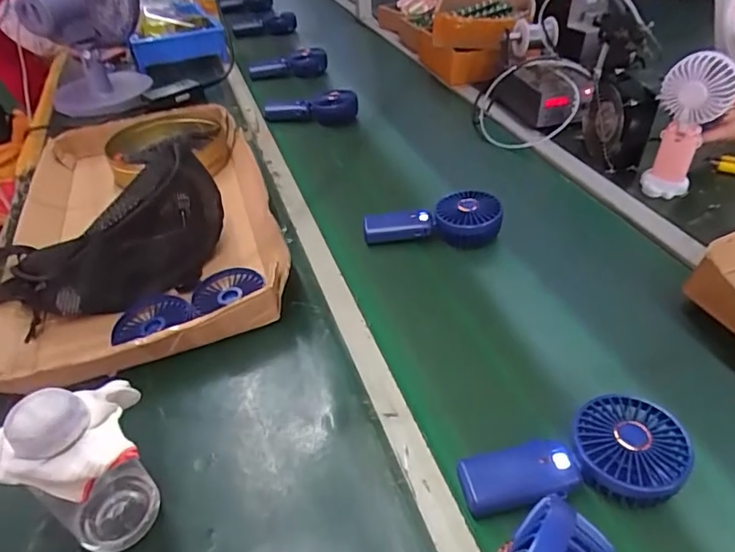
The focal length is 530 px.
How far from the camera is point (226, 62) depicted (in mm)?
1121

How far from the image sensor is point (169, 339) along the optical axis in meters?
0.526

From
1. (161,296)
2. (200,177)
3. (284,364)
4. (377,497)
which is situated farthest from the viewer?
(200,177)

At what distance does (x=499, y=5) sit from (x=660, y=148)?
0.548 metres

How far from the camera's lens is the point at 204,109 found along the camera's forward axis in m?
0.865

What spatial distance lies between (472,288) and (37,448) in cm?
46.2

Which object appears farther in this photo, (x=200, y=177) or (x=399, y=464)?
(x=200, y=177)

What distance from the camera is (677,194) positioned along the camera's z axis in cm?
76.6

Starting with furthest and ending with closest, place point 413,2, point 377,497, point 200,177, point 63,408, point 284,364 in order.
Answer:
point 413,2, point 200,177, point 284,364, point 377,497, point 63,408

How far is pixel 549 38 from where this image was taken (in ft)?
3.186

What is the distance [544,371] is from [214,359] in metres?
0.359

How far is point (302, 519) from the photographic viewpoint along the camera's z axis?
0.423 meters

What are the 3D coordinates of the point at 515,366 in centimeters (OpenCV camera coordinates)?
(16.2, 9.9, 57.8)

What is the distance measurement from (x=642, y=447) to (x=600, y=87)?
627 mm

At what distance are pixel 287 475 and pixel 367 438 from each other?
0.075m

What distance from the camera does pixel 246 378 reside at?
54.6 cm

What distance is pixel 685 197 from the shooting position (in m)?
0.774

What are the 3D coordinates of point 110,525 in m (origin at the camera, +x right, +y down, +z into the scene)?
(-0.205, 0.199, 0.422)

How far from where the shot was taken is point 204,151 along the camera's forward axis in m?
0.835

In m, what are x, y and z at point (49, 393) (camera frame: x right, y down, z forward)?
(-0.209, 0.077, 0.347)

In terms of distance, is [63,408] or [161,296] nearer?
[63,408]

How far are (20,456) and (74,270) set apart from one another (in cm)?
27.4
